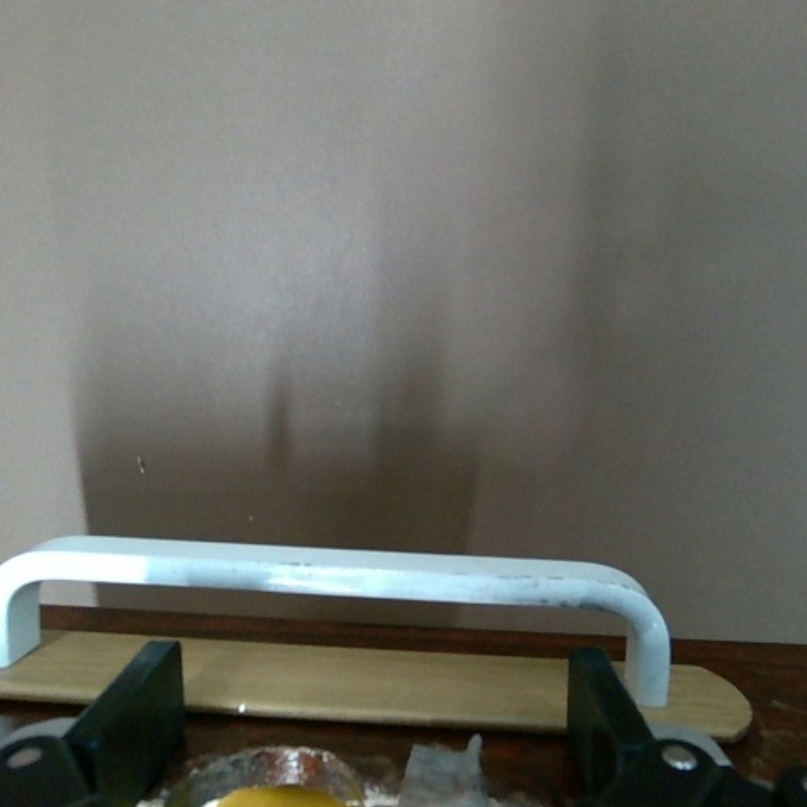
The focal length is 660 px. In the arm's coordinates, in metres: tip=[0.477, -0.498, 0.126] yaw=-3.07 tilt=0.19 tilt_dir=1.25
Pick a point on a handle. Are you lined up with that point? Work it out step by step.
Handle: at (312, 578)
Going straight down, the gripper lands at: (415, 474)
Offset right in the picture: about -0.015 m
Offset up in the picture: about 0.022 m (measured parallel to the ground, though from here the point appears below the landing spot)
Picture right, in the arm's axes = (cos(yaw), sin(yaw)) = (cos(-3.07), sin(-3.07)) = (-0.997, -0.072)
Picture up, in the arm's axes = (-sin(yaw), cos(yaw)) = (0.072, -0.997)
Move = offset right * picture right + offset up * picture up = -0.015 * (-0.997, -0.072) + 0.022 * (0.072, -0.997) = (0.017, -0.021) m
Goal = tip + move = (0.477, -0.498) + (0.017, -0.021) = (0.494, -0.519) m
Distance to move = sqrt(0.017^2 + (-0.021)^2) = 0.027 m
Lined up (within 0.02 m)? 0.027 >= 0.02, so no
